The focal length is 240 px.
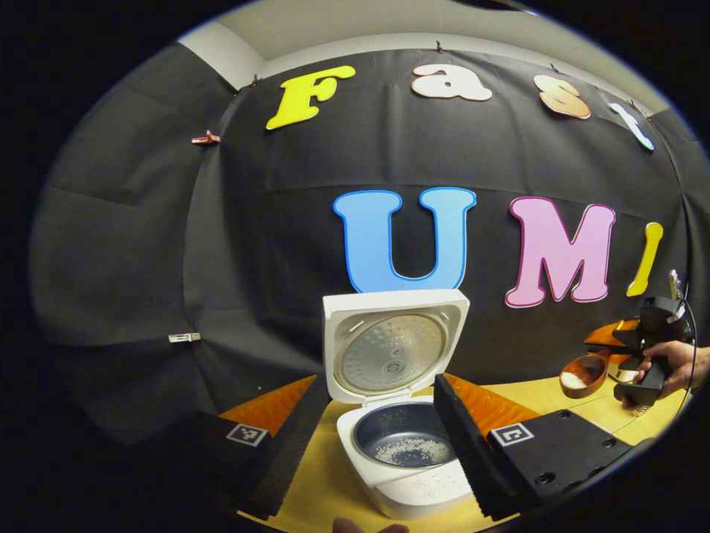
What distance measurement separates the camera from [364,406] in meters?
0.382

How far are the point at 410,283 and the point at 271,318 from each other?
17.21 inches

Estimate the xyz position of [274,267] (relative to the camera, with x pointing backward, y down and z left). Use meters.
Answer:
(-0.648, 0.003, 0.231)

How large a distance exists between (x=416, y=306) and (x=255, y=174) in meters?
0.621

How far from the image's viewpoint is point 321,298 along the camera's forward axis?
2.040 ft

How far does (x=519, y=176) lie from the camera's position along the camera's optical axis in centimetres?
42.5

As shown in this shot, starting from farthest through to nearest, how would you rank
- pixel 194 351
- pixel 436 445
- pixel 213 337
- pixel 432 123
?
1. pixel 213 337
2. pixel 194 351
3. pixel 432 123
4. pixel 436 445

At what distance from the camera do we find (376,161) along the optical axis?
526 millimetres

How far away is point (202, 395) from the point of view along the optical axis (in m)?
0.527

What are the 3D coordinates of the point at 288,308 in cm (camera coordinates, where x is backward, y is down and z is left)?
(-65.8, 13.5, 19.6)

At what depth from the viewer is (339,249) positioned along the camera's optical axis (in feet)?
1.908

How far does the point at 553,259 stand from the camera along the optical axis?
427 millimetres

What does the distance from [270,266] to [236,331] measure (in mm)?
269

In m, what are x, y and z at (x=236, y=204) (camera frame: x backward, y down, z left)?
(-0.651, -0.217, 0.373)

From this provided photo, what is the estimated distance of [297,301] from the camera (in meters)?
0.645

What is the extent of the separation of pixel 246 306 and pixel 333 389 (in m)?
0.470

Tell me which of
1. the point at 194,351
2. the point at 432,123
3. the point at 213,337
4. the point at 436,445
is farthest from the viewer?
the point at 213,337

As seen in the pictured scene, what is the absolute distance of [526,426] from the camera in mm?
52

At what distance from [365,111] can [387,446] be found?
902 millimetres

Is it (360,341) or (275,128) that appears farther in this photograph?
(275,128)

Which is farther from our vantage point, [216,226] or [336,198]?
[216,226]

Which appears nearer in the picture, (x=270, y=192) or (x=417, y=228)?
(x=417, y=228)

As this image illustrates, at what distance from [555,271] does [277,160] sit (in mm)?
818
